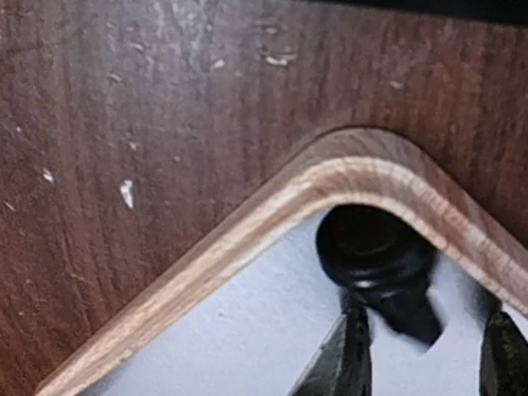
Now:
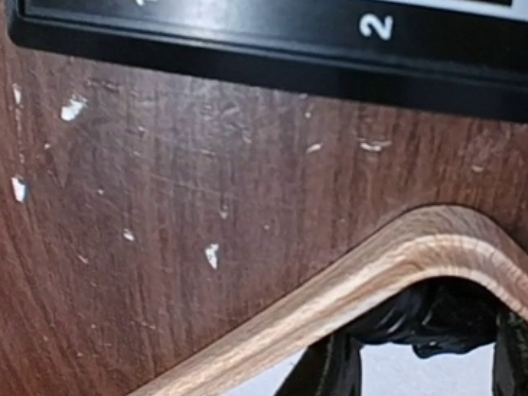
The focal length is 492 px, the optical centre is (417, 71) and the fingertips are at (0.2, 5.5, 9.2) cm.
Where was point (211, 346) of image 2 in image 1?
[137, 296]
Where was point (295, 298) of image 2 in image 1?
[209, 238]
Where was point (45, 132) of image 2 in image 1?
out of view
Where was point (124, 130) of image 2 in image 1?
[36, 60]
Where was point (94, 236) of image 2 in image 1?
[17, 179]
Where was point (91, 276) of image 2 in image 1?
[19, 225]
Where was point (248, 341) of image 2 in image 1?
[165, 287]
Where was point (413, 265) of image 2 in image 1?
[317, 191]
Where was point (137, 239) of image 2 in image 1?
[56, 179]
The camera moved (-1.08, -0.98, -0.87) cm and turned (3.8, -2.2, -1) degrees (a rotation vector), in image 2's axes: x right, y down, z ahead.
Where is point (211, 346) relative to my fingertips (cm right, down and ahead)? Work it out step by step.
Match in image 1: (137, 296)
Lens distortion: too large to triangulate
Depth ≈ 9.5 cm
Right of the camera ≈ -4.8 cm
Down from the camera ≈ 6.4 cm
Offset = (right, down, depth) - fingertips = (-4.8, 6.4, 9.5) - (0.2, 5.5, 9.2) = (-5.0, 0.9, 0.3) cm
Is that point where the fingertips would close? maybe
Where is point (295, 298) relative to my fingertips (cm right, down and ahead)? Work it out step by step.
Match in image 1: (209, 238)
Lens distortion: too large to triangulate
Depth ≈ 8.5 cm
Right of the camera ≈ -2.3 cm
Down from the camera ≈ 4.3 cm
Offset = (right, down, depth) - fingertips = (-2.3, 4.3, 8.5) - (0.2, 5.5, 9.2) = (-2.5, -1.2, -0.7) cm
Is that point where the fingertips would close? maybe
